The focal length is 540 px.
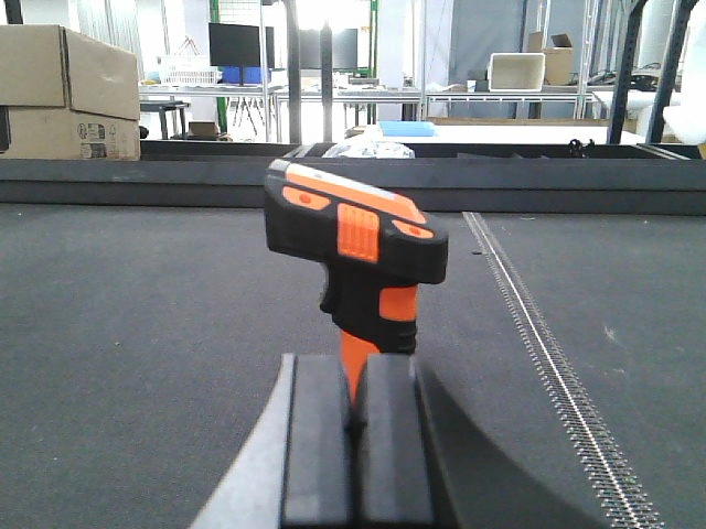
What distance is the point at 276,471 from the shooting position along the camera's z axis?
82mm

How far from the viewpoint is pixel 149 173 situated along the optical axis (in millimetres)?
922

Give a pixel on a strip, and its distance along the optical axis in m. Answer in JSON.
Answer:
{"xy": [552, 365], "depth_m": 0.451}

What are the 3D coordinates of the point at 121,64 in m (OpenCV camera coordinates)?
(-0.460, -0.365, 1.094)

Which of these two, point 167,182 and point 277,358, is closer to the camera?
point 277,358

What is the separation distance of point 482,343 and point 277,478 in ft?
1.408

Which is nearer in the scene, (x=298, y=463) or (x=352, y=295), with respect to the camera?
(x=298, y=463)

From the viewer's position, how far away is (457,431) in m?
0.087

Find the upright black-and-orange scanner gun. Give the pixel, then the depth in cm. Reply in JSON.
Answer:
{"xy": [359, 236], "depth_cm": 26.7}

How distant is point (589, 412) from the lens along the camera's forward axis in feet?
1.286

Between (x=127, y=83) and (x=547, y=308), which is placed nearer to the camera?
(x=547, y=308)

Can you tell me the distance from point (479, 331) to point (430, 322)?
0.046 m

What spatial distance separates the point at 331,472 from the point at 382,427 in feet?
0.038

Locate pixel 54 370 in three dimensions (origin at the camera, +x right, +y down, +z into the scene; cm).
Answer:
(-24.2, 10.1, 44.5)

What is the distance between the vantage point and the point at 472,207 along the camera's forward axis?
899mm

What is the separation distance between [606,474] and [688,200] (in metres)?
0.687

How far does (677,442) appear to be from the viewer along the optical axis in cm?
36.1

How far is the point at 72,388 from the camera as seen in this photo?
0.421m

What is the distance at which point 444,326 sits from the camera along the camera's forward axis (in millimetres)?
514
